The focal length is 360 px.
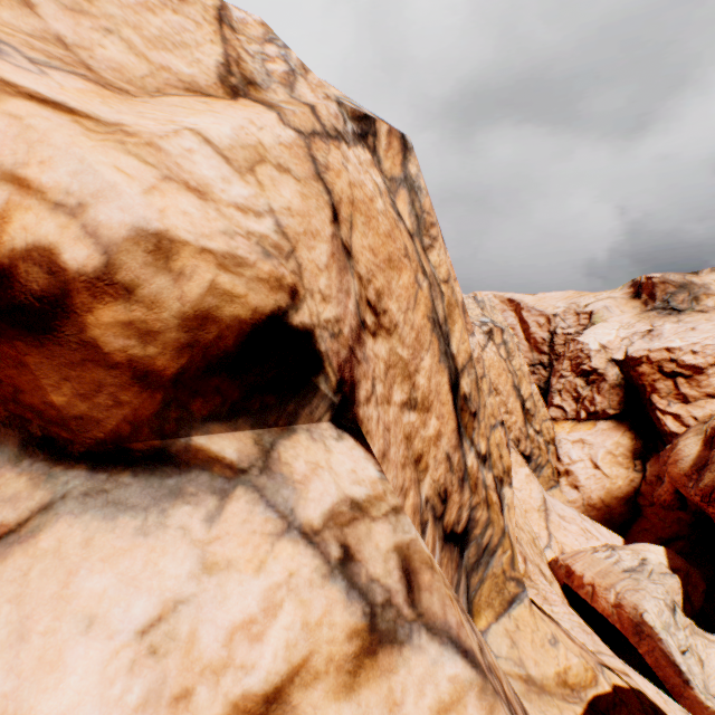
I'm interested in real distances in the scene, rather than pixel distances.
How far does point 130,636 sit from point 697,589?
27.6 meters

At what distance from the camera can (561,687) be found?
1021cm

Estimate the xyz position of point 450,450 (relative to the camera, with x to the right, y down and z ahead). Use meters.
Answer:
(2.32, 2.32, 8.91)

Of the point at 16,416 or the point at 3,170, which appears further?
the point at 16,416

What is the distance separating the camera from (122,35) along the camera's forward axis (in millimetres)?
4340

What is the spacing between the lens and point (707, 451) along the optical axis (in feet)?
71.8

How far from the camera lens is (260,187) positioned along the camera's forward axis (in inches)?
164

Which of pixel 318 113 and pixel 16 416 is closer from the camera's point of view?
pixel 16 416

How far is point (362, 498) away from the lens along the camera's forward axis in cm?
379

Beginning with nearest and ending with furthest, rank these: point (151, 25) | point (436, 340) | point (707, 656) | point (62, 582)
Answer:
point (62, 582)
point (151, 25)
point (436, 340)
point (707, 656)

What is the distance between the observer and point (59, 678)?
2.22 m

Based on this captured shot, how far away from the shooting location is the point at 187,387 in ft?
10.9

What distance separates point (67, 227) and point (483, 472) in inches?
442

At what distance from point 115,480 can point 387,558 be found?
2.55 metres

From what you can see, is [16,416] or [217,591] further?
[16,416]

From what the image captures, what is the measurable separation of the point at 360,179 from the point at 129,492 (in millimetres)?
6109

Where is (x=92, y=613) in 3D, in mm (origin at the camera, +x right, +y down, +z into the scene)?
(-1824, 1762, 2457)

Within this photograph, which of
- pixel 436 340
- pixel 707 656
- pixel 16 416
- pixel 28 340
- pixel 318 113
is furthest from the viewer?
pixel 707 656

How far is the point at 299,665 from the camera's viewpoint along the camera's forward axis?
2.70m

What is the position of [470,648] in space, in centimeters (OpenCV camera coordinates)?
(102, 261, 321)

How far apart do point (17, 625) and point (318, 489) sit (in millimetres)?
2312

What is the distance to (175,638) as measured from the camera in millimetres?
2537

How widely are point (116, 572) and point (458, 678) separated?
289 cm
